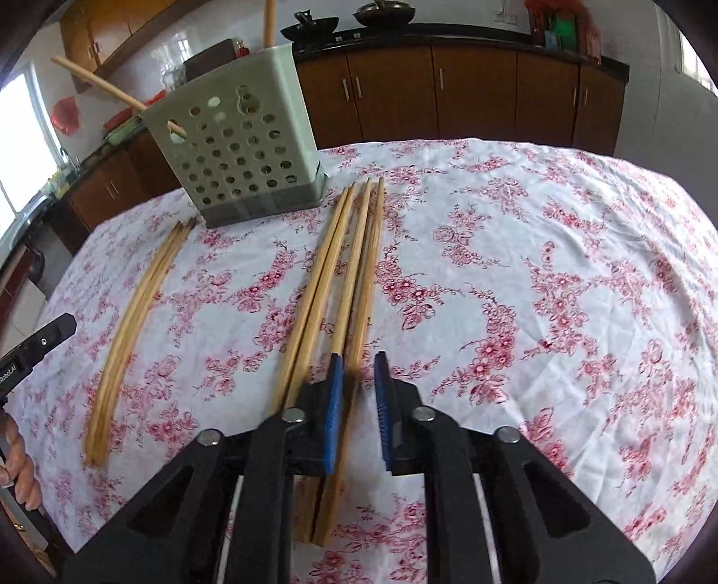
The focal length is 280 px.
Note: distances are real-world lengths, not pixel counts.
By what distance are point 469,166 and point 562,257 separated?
13.9cm

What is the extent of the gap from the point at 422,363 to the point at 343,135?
1367mm

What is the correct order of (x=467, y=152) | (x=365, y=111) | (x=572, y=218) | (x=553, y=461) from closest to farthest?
(x=553, y=461) → (x=572, y=218) → (x=467, y=152) → (x=365, y=111)

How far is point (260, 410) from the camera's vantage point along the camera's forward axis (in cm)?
12.9

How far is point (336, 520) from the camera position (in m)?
0.090

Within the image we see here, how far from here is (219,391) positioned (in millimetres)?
138

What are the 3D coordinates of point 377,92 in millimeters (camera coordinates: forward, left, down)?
(1034, -84, -914)

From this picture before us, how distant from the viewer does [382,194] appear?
22.1cm

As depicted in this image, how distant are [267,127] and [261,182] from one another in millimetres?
52

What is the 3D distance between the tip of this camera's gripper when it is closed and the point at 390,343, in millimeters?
22

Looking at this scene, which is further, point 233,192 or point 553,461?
point 233,192

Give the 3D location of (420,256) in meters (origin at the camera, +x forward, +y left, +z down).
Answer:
(0.178, -0.041, -0.023)

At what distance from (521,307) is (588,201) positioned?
17.3 cm

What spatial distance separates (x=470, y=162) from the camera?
251 millimetres

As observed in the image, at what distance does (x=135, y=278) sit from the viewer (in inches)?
9.02

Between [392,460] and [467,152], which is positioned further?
[467,152]

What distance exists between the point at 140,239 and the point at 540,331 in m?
0.436

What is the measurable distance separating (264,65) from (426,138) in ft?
4.254

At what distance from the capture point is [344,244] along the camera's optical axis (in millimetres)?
197

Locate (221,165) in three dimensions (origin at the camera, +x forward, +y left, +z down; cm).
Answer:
(19.7, 11.7, -10.7)

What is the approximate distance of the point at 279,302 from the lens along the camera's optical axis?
0.564ft

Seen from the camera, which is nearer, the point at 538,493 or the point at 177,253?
the point at 538,493

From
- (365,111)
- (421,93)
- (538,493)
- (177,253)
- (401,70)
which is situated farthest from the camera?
(365,111)

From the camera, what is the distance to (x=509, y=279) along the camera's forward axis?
15.4 centimetres

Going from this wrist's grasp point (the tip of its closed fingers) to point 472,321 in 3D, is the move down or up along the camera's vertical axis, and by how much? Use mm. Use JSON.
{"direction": "up", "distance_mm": 20}

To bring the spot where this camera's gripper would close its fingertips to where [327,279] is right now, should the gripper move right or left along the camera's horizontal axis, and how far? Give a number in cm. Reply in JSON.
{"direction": "left", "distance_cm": 2.0}

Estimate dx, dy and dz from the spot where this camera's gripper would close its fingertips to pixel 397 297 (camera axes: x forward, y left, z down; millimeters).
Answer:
(31, -21, -33)
